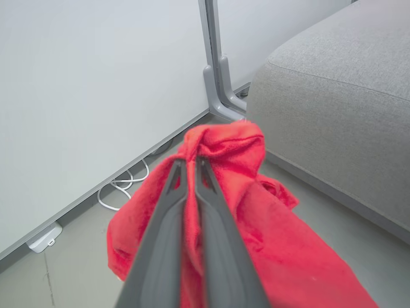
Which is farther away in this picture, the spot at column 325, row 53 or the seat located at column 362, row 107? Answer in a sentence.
Of the spot at column 325, row 53 and the seat located at column 362, row 107, the camera is farther from the spot at column 325, row 53.

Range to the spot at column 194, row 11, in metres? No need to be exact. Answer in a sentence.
The spot at column 194, row 11 lies at roughly 0.59 m from the camera.

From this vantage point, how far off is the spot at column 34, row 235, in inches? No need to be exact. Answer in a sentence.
The spot at column 34, row 235 sits 22 in from the camera.

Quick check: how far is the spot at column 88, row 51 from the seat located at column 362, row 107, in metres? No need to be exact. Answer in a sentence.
From the spot at column 88, row 51 to the seat located at column 362, row 107 it is 0.56 m.

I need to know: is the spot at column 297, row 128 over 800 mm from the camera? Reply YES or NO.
NO

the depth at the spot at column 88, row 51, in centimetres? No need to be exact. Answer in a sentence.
Measured from the camera, the spot at column 88, row 51 is 45 cm away.

